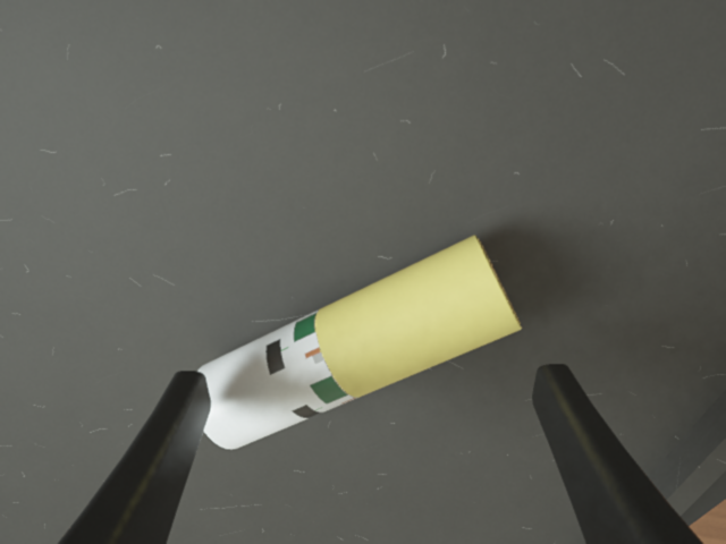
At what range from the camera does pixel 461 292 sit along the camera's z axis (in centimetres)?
9.0

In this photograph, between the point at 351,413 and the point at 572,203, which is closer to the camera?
the point at 572,203

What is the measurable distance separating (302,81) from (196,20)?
0.069 feet

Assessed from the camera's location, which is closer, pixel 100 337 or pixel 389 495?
pixel 100 337

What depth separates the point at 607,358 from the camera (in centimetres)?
12.0

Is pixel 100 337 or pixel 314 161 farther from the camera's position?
pixel 100 337

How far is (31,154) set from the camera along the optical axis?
3.92 inches

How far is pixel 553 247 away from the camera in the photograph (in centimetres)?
10.6

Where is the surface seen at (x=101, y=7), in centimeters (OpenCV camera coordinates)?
(-4.7, -4.7, 8.7)

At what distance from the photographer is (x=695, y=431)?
0.128m

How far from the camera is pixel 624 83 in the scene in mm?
91

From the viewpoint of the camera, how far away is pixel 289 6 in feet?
0.282

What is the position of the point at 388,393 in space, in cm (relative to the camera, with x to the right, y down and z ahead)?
(0.7, 3.2, 12.6)

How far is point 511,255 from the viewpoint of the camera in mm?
107

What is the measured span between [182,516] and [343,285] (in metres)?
0.097
